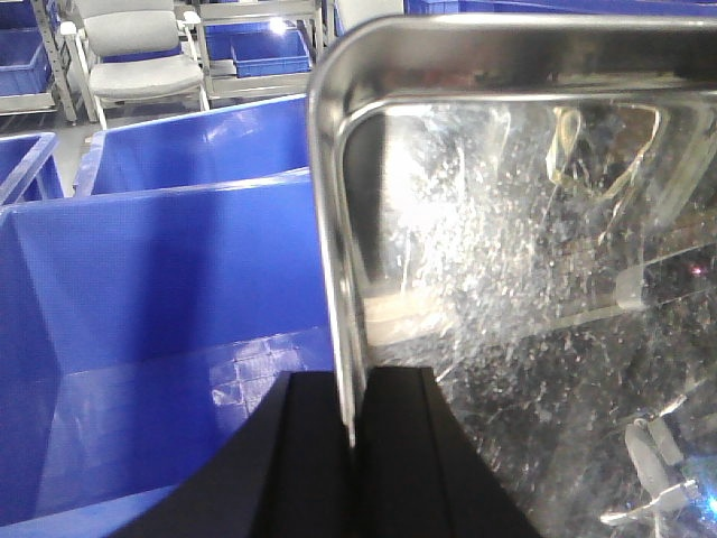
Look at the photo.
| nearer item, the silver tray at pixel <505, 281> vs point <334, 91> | point <334, 91> |
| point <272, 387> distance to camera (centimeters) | 11 |
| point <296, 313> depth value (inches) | 23 |
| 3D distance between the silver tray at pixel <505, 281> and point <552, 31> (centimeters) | 8 |
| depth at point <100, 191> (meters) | 0.60 |
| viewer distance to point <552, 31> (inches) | 7 |
